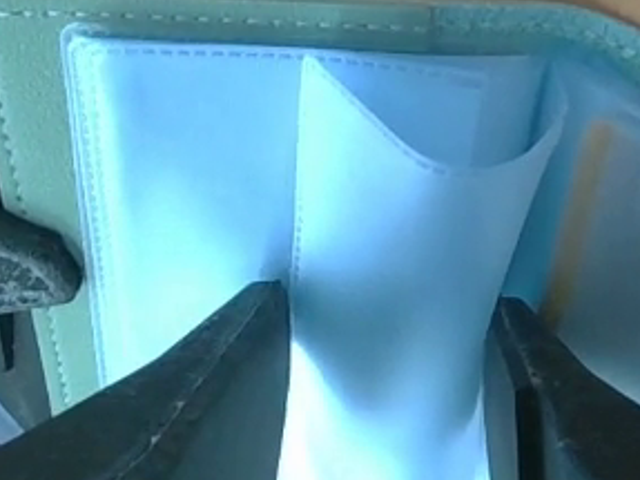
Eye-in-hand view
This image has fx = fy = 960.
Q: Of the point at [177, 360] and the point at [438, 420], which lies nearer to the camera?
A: the point at [177, 360]
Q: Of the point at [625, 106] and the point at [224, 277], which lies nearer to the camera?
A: the point at [625, 106]
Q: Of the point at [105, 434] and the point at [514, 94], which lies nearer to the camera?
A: the point at [105, 434]
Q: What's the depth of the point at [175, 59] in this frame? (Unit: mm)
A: 122 mm
